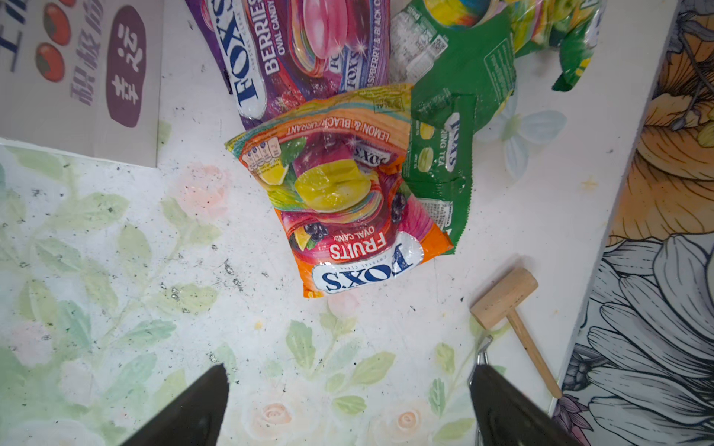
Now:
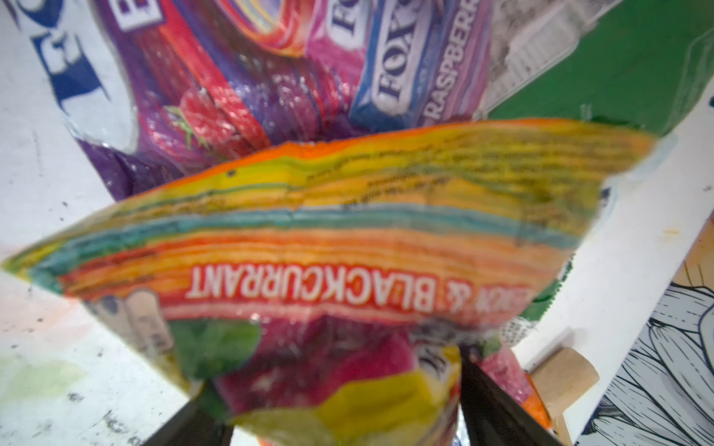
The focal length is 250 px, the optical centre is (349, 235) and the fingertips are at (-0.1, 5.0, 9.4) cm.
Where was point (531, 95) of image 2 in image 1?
[418, 86]
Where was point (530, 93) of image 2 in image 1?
[418, 86]
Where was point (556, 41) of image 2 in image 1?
[425, 64]
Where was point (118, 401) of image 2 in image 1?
[232, 254]
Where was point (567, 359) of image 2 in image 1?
[513, 272]
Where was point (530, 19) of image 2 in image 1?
[414, 57]
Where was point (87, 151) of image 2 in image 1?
[242, 121]
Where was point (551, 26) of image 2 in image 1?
[422, 59]
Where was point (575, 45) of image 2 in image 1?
[432, 65]
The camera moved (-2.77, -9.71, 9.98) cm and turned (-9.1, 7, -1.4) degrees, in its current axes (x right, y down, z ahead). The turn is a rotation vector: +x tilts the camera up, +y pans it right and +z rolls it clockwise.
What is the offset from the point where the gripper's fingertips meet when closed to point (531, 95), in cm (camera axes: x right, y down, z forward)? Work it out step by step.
Match in image 1: (418, 86)
Lens distortion: small
Corrected for the turn = (418, 86) rotated by (9.1, -7, 1.4) degrees = (396, 33)
Parallax in x = 396 − 531 = -135 px
Pixels from centre = 396 − 349 = 47 px
Depth = (focal length × move right − pixels from centre × move ahead) ÷ parallax = (250 × (-2.77) − 47 × 9.98) ÷ (-135) = (-692.5 − 469.06) ÷ (-135) = -1161.56 ÷ (-135) = 8.6 cm
Right of the camera ≈ 6.3 cm
Down from the camera ≈ -4.5 cm
From the fingertips = (right, down, depth) − fingertips = (6.3, -4.5, 8.6) − (-0.1, 5.0, 9.4) = (6.4, -9.5, -0.8) cm
If I closed now, would that point be between the fingertips? no
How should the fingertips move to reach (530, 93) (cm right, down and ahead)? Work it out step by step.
Match in image 1: (418, 86)
Lens distortion: small
Corrected for the turn = (418, 86) rotated by (9.1, -7, 1.4) degrees = (396, 33)
Parallax in x = 396 − 530 = -134 px
Pixels from centre = 396 − 349 = 47 px
Depth = (focal length × move right − pixels from centre × move ahead) ÷ parallax = (250 × (-2.77) − 47 × 9.98) ÷ (-134) = (-692.5 − 469.06) ÷ (-134) = -1161.56 ÷ (-134) = 8.7 cm
Right of the camera ≈ 6.3 cm
Down from the camera ≈ -4.6 cm
From the fingertips = (right, down, depth) − fingertips = (6.3, -4.6, 8.7) − (-0.1, 5.0, 9.4) = (6.4, -9.6, -0.7) cm
If I closed now, would that point be between the fingertips? no
